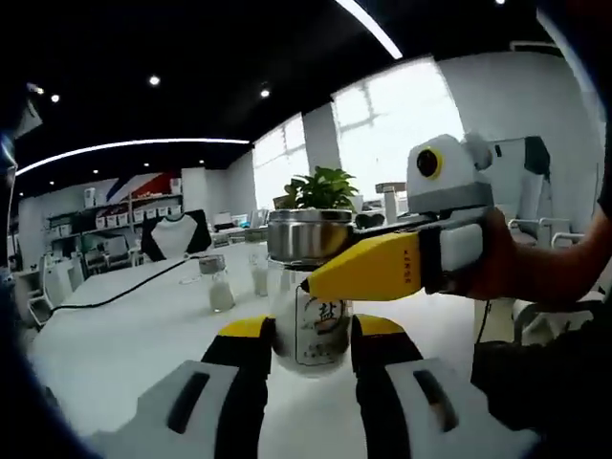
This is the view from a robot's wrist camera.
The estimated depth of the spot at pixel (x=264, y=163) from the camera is 4.04 m.
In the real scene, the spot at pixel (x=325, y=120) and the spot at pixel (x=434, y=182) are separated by 3.11 m, point to point.
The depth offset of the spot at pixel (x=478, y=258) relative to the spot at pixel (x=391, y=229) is -0.06 m.
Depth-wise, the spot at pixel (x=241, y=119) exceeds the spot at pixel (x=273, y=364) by 3.24 m.
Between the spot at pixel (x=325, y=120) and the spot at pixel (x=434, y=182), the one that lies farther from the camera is the spot at pixel (x=325, y=120).
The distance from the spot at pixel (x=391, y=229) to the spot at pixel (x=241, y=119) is 4.18 m.
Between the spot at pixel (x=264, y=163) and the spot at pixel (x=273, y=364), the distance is 4.28 m.
